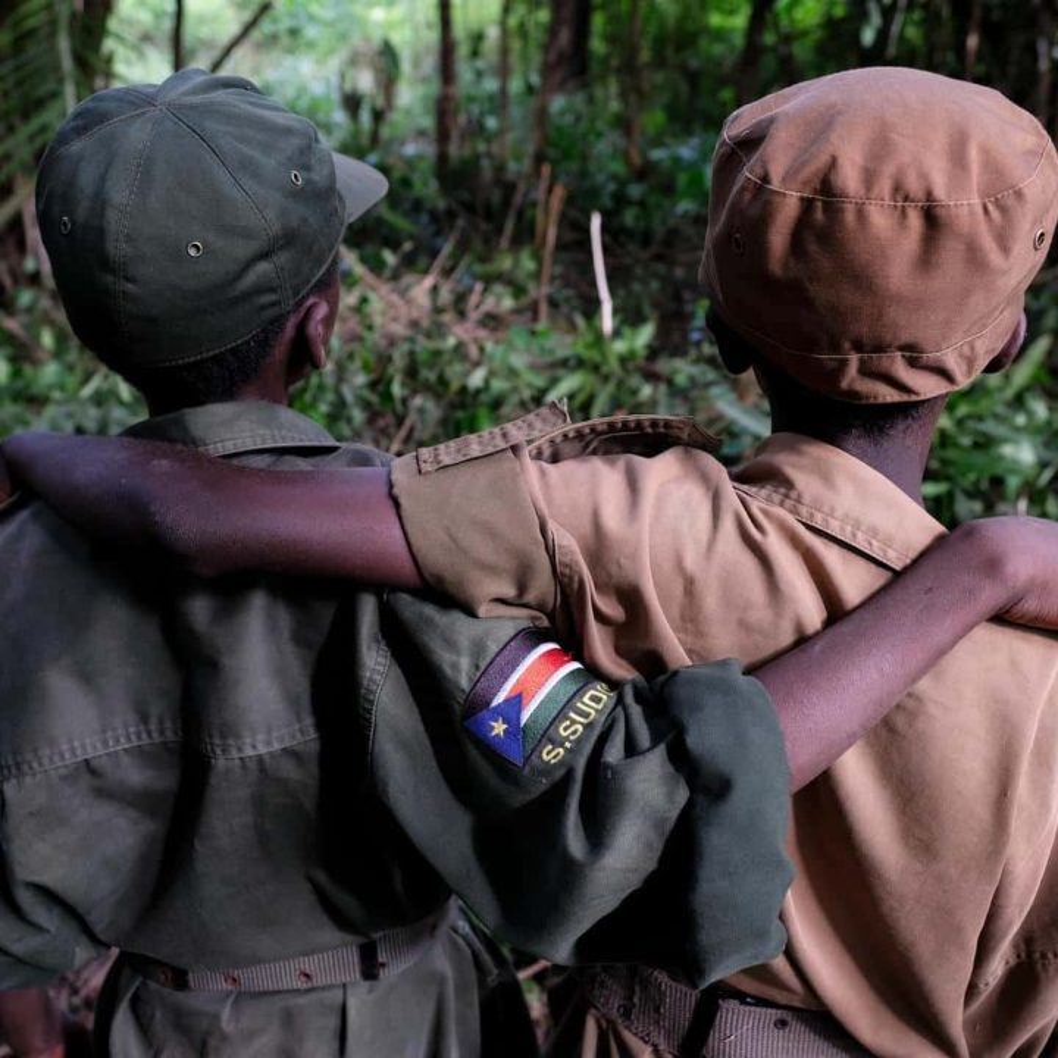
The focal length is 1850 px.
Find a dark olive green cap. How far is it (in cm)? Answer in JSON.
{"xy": [190, 216], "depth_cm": 107.7}
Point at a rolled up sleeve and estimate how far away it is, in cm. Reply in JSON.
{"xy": [597, 808], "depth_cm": 97.3}
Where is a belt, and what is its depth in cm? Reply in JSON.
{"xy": [307, 966], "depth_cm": 118.1}
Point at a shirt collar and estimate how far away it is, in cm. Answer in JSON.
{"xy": [237, 428], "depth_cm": 114.1}
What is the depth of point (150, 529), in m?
1.017
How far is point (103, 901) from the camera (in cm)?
115.2
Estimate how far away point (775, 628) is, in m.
1.041
